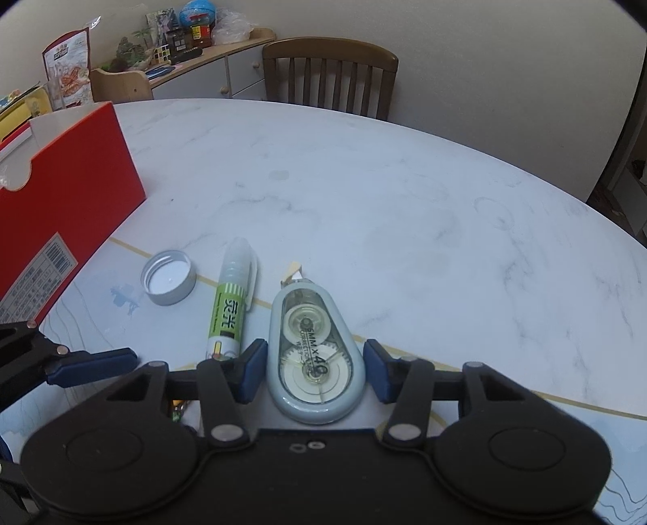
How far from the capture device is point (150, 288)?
18.8 centimetres

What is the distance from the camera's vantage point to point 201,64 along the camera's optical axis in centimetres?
58.5

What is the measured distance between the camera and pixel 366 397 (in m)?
0.144

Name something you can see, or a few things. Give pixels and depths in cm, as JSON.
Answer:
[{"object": "correction tape dispenser", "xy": [318, 355], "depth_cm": 13.8}]

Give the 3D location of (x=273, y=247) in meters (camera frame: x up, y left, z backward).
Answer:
(0.021, 0.032, -0.219)

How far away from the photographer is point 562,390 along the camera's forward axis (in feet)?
0.474

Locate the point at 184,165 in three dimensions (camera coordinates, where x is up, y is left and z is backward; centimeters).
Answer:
(12.3, 14.7, -29.5)

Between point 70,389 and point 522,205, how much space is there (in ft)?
1.415

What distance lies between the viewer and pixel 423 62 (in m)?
0.736

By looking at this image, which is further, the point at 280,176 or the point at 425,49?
the point at 425,49

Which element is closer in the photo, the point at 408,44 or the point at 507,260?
the point at 507,260

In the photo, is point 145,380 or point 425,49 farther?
point 425,49

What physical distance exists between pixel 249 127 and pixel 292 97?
29.11 inches

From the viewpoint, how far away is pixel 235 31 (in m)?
0.733

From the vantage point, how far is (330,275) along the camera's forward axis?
0.203 metres

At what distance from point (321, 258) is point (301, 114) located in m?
0.257

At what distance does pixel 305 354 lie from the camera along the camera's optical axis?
5.43 inches

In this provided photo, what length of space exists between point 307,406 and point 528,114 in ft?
3.558
